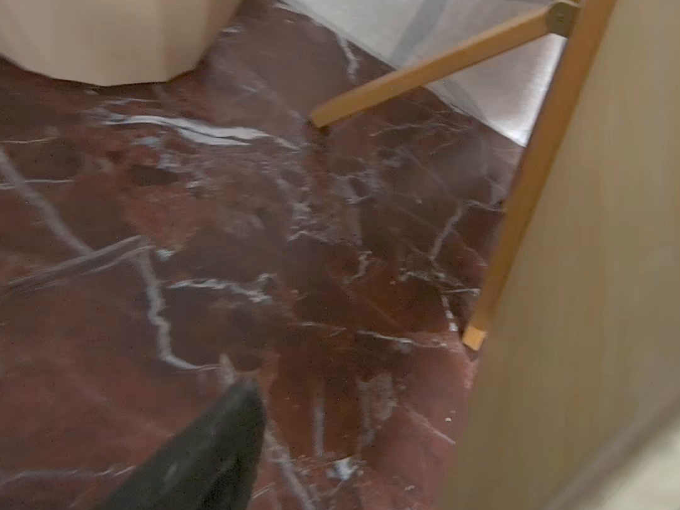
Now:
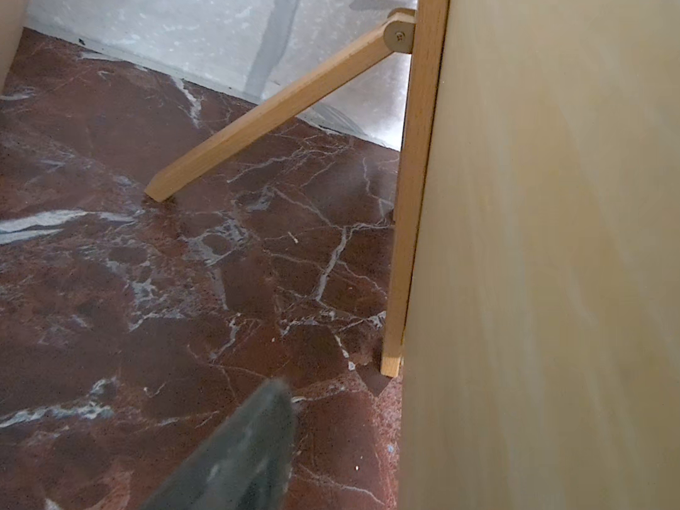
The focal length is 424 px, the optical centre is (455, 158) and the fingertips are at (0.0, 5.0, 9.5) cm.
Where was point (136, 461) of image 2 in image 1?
[282, 348]
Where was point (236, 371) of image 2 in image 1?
[362, 300]
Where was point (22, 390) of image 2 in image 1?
[214, 263]
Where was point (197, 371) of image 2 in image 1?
[332, 290]
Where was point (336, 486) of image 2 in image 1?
[430, 428]
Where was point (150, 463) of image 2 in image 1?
[292, 354]
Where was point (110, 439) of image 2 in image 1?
[267, 323]
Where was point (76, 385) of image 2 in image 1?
[249, 272]
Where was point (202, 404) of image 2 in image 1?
[334, 319]
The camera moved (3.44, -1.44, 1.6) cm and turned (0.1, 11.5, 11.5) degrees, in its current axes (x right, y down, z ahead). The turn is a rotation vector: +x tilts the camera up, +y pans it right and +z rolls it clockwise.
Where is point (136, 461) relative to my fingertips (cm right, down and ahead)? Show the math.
In image 1: (282, 348)
Lens distortion: small
With the camera's turn undone = (282, 348) rotated by (-0.1, -11.5, -11.5) degrees = (221, 411)
Shift in x = 221 - 136 = 85 px
Pixels from centre = 221 - 455 = -234 px
Depth = (focal length · move right - pixels from centre · move ahead) / shift = (424 · 3.44 - (-234) · 1.6) / 85 = (1458.56 - (-374.4)) / 85 = 1832.96 / 85 = 21.6 cm
Right of the camera ≈ -16.3 cm
Down from the camera ≈ 14.6 cm
From the fingertips = (right, down, depth) - fingertips = (-16.3, 14.6, 21.6) - (0.0, 5.0, 9.5) = (-16.3, 9.6, 12.1) cm
Between the fingers? no
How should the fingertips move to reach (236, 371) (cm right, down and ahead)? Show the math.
In image 1: (362, 300)
Lens distortion: small
With the camera's turn undone = (362, 300) rotated by (-0.1, -11.5, -11.5) degrees = (301, 335)
Shift in x = 301 - 236 = 65 px
Pixels from centre = 301 - 455 = -154 px
Depth = (focal length · move right - pixels from centre · move ahead) / shift = (424 · 3.44 - (-154) · 1.6) / 65 = (1458.56 - (-246.4)) / 65 = 1704.96 / 65 = 26.2 cm
Right of the camera ≈ -13.5 cm
Down from the camera ≈ 12.4 cm
From the fingertips = (right, down, depth) - fingertips = (-13.5, 12.4, 26.2) - (0.0, 5.0, 9.5) = (-13.5, 7.4, 16.7) cm
Between the fingers? no
